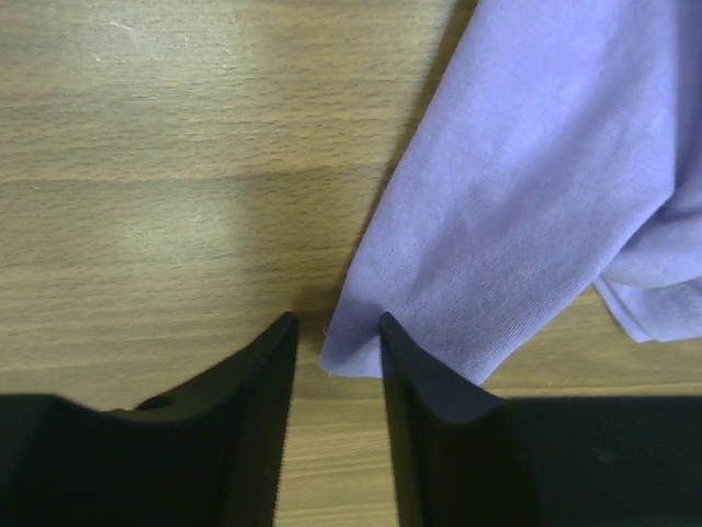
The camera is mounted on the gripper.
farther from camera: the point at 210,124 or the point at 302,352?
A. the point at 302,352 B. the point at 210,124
A
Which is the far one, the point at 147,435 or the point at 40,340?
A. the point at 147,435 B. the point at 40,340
B
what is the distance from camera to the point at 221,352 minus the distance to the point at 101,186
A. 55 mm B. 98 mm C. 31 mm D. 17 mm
C
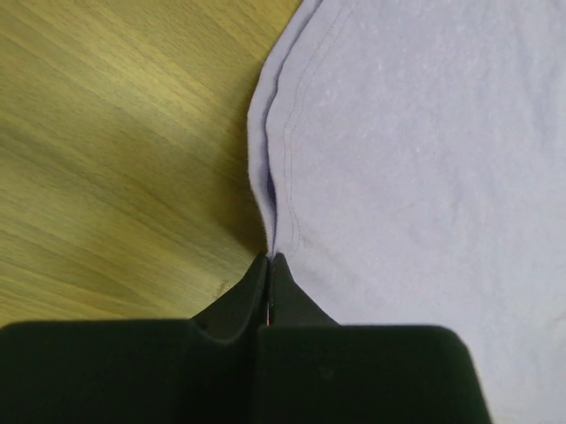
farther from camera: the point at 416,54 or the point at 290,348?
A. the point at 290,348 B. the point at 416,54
B
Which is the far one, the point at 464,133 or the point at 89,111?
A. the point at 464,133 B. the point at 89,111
A
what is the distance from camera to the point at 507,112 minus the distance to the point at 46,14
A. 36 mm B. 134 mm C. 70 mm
B
